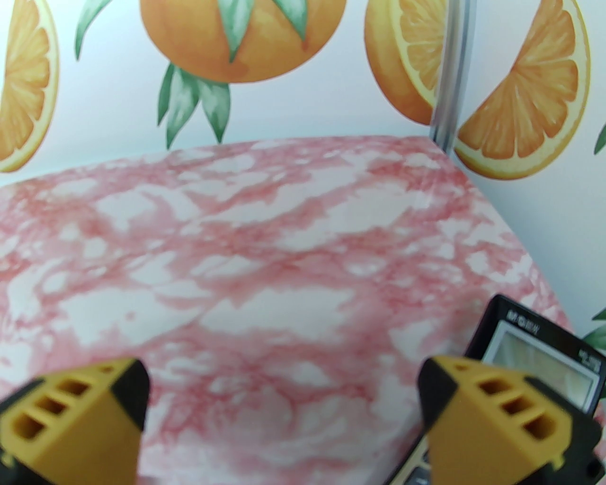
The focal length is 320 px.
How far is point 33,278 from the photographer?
23.7 cm

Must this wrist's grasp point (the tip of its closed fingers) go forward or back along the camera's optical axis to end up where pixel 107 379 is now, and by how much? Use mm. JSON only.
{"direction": "back", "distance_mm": 20}

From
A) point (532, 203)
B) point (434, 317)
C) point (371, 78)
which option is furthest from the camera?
point (371, 78)

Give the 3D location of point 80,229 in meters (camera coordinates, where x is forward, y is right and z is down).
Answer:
(0.292, -0.224, 0.001)

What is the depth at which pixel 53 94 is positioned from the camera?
341 millimetres

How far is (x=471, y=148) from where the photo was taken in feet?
1.320

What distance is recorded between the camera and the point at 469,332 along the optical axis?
20.0cm

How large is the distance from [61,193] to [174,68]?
22.8 centimetres

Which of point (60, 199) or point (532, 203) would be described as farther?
point (60, 199)

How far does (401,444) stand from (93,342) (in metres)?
0.227

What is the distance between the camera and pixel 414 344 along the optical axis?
198 millimetres

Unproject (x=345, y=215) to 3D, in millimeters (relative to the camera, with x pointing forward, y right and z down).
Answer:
(302, 58, -13)

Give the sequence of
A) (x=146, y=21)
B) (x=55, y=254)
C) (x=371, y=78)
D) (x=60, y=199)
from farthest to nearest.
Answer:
(x=371, y=78), (x=60, y=199), (x=146, y=21), (x=55, y=254)

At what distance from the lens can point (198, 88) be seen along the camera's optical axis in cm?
38.5

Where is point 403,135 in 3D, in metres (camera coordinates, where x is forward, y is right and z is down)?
(0.465, 0.190, -0.149)

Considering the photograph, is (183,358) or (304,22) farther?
(304,22)

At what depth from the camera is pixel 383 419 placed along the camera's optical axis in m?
0.159

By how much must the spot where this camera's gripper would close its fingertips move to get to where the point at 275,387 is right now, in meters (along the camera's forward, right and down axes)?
(0.090, -0.008, 0.050)

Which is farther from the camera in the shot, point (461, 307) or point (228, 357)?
point (461, 307)

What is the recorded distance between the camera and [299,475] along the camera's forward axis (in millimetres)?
135

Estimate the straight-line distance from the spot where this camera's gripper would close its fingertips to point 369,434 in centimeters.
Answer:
10.9

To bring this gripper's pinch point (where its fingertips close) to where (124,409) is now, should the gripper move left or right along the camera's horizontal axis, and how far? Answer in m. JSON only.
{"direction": "left", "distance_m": 0.051}

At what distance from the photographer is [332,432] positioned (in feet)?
0.512

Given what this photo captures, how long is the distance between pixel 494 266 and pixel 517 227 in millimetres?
129

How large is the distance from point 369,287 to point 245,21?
1.121 feet

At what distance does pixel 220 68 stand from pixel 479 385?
1.381 ft

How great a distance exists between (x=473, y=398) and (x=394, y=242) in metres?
0.223
